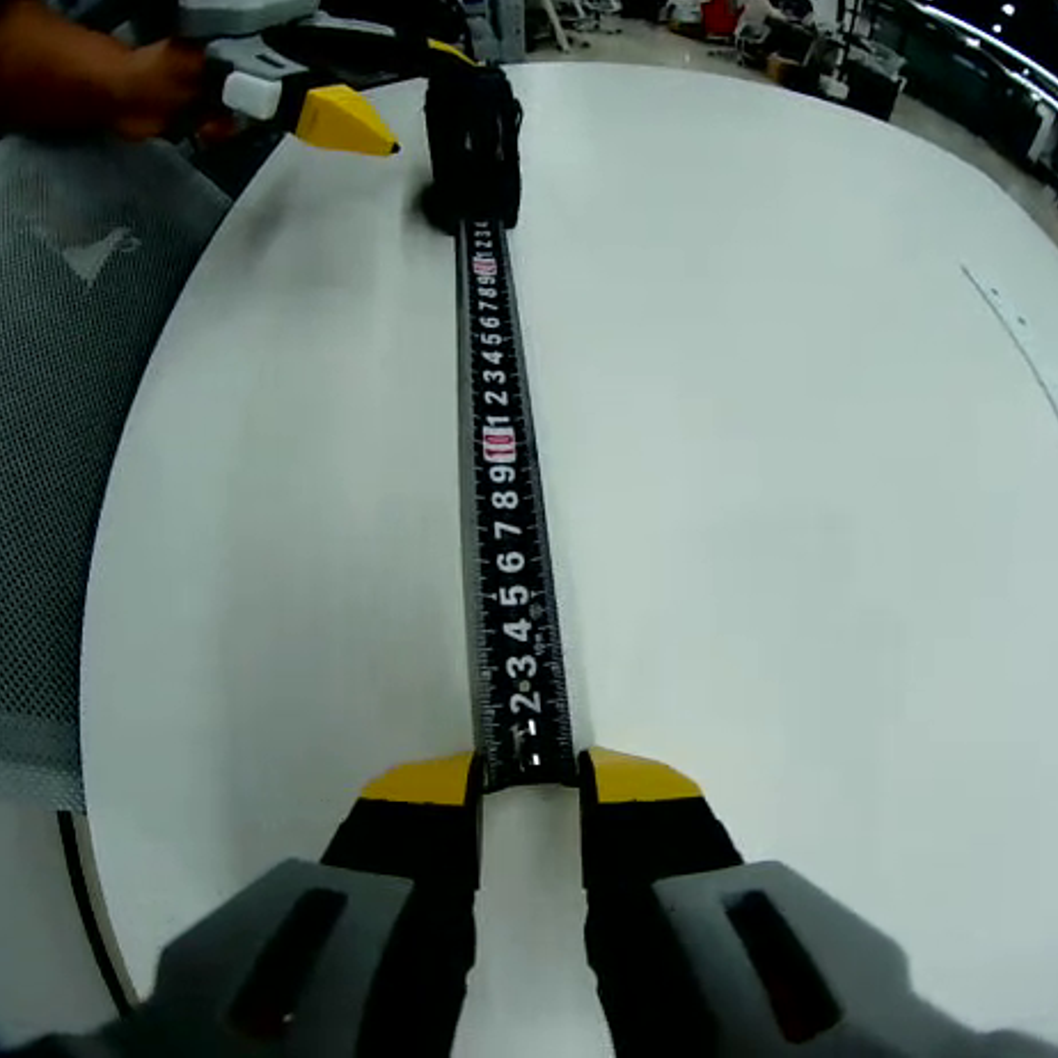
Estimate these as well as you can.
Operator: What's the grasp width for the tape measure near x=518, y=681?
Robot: ~2.4 cm
